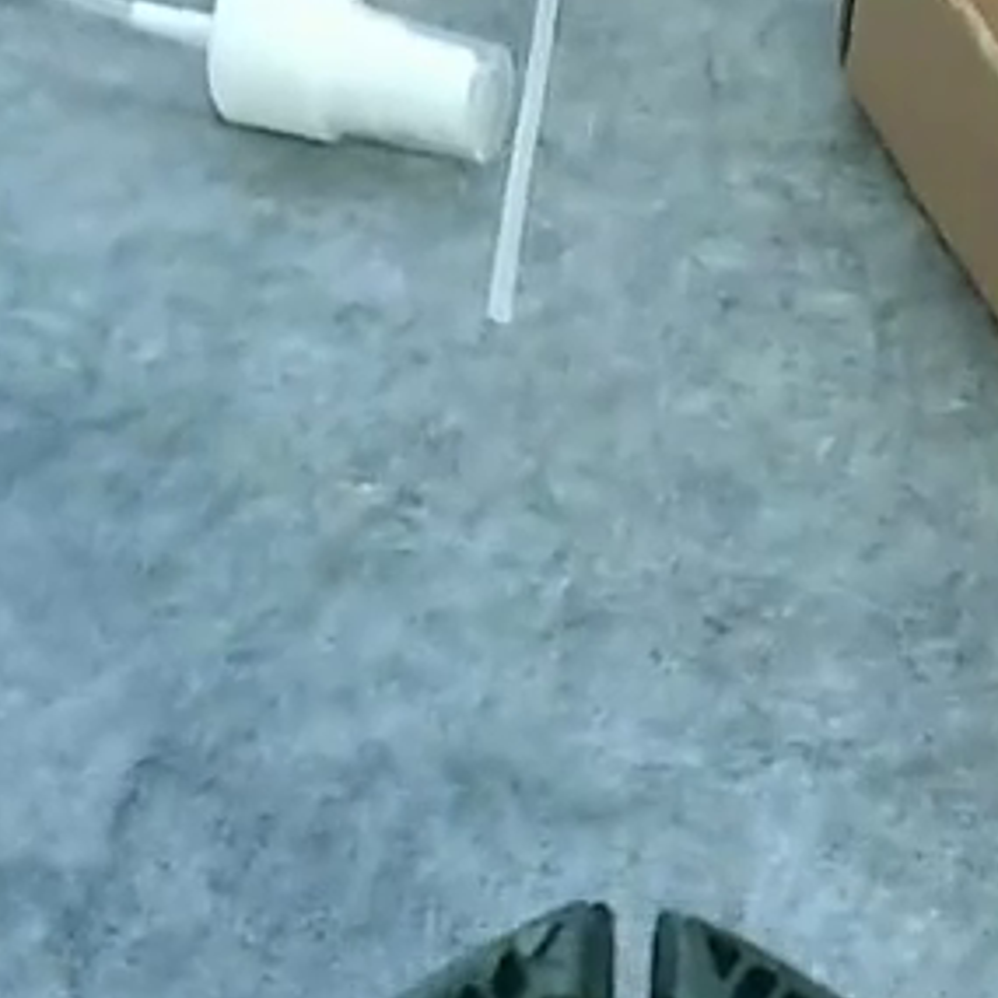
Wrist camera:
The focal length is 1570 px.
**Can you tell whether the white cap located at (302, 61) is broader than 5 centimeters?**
no

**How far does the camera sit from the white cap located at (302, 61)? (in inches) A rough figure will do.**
9

